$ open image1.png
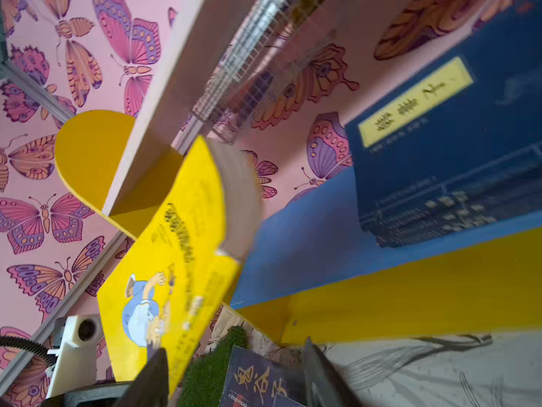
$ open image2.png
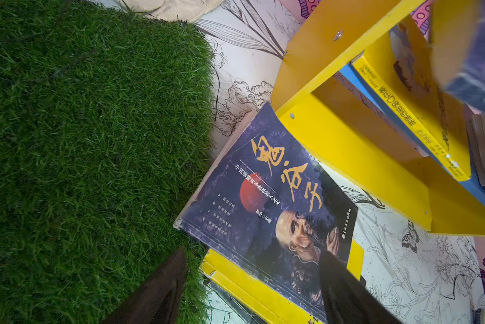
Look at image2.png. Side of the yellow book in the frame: right.
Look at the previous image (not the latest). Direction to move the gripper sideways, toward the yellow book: left.
